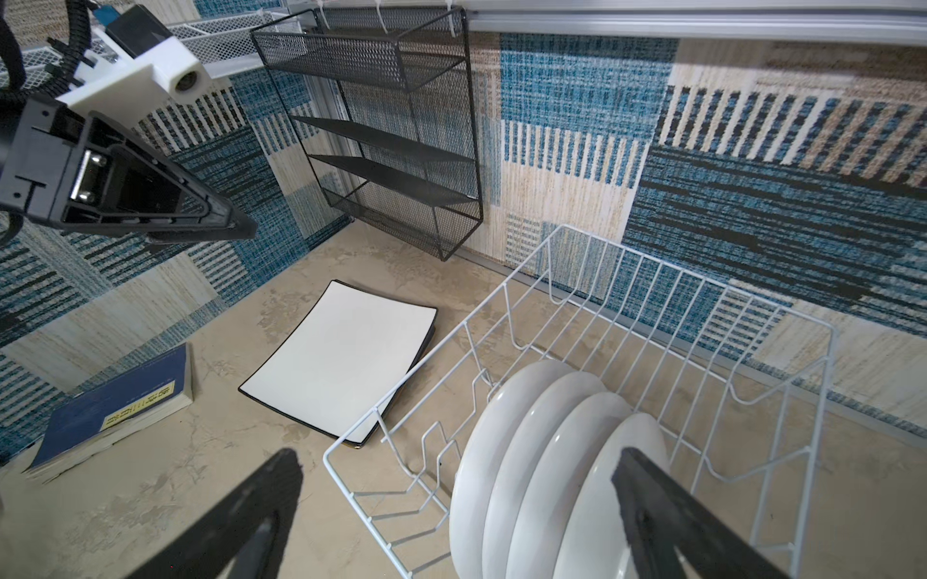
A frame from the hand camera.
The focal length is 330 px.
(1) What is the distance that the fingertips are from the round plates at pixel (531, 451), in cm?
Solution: 16.3 cm
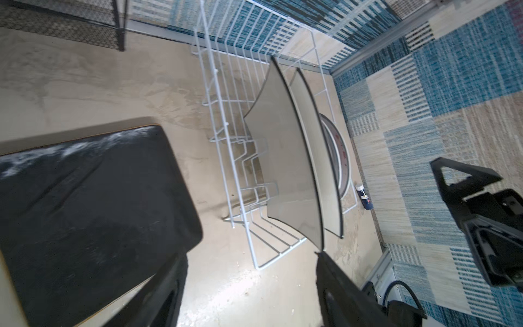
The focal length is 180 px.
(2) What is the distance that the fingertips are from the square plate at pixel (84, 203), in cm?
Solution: 26.4 cm
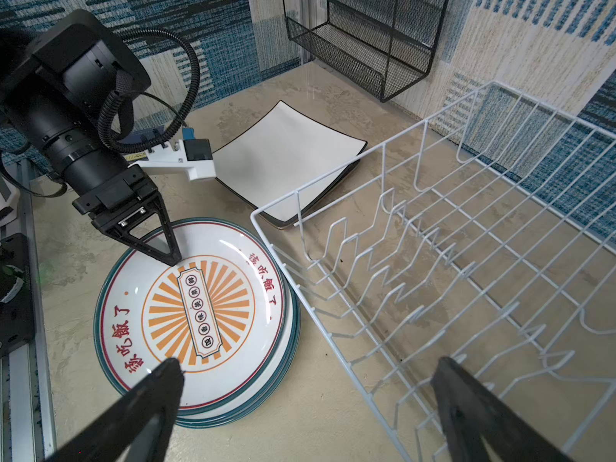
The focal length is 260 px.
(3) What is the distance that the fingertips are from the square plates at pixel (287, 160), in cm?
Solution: 39.8 cm
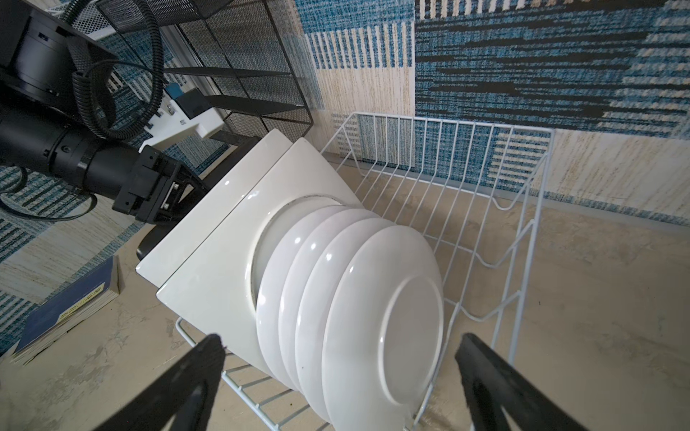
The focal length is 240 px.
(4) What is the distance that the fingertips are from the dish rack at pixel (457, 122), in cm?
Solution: 38.3 cm
